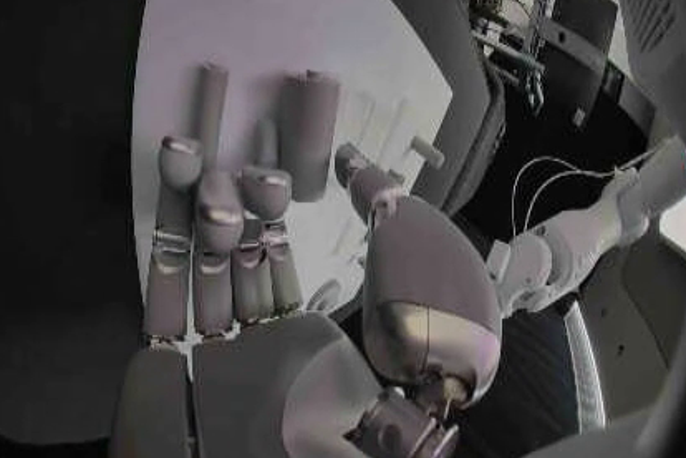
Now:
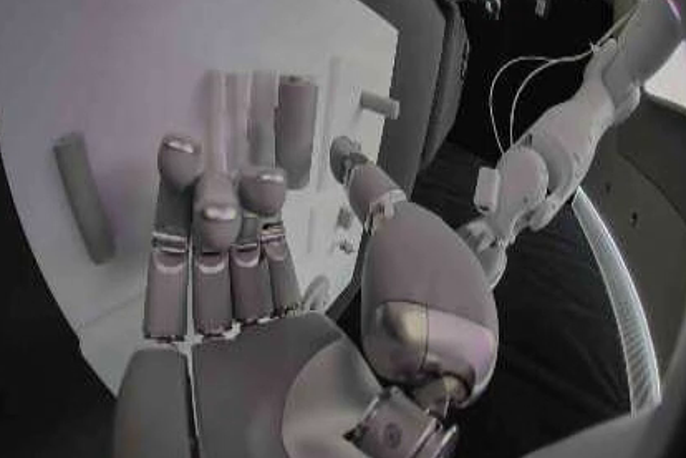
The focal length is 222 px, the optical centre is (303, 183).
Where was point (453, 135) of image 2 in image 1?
[472, 208]
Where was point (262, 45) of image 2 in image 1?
[362, 64]
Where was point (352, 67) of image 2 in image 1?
[413, 109]
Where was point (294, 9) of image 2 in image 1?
[388, 45]
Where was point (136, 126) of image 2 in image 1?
[261, 80]
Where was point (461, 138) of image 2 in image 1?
[478, 218]
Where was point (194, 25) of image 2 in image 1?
[325, 26]
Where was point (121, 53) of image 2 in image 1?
[270, 17]
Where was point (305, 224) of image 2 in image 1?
[341, 226]
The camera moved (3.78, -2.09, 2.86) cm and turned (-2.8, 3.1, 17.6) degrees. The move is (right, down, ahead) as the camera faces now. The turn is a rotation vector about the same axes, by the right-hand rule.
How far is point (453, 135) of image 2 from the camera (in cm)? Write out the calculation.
Match in image 1: (472, 208)
Lens distortion: too large to triangulate
Depth ≈ 223.9 cm
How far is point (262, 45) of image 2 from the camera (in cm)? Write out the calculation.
Match in image 1: (362, 64)
Lens distortion: too large to triangulate
Depth ≈ 13.1 cm
